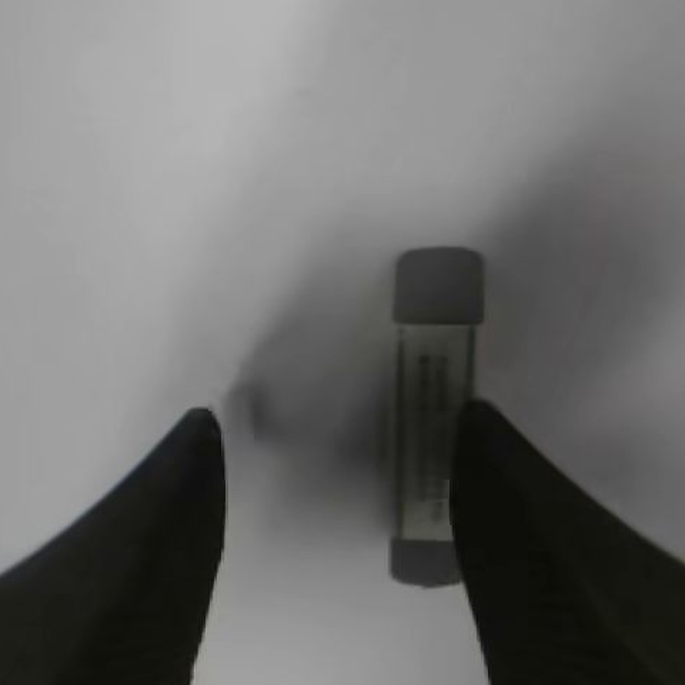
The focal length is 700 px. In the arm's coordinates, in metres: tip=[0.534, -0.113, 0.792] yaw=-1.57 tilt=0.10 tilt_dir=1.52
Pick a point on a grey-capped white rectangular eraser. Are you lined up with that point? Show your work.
Grey-capped white rectangular eraser: at (434, 415)
Going straight down, the gripper lands at: (342, 459)
Offset right in the picture ~ 0.015 m
Offset up in the picture ~ 0.011 m
Picture right, in the arm's axes = (cos(yaw), sin(yaw)) = (cos(-1.57), sin(-1.57)) = (0.001, -1.000)
Picture up, in the arm's axes = (-sin(yaw), cos(yaw)) = (1.000, 0.001)
Move = offset right * picture right + offset up * picture up = 0.015 * (0.001, -1.000) + 0.011 * (1.000, 0.001) = (0.011, -0.015) m
Target = tip + move = (0.534, -0.113) + (0.011, -0.015) = (0.545, -0.128) m
Distance to move = sqrt(0.011**2 + (-0.015)**2) = 0.019 m
Lined up (within 0.02 m)? 0.019 < 0.02, so yes
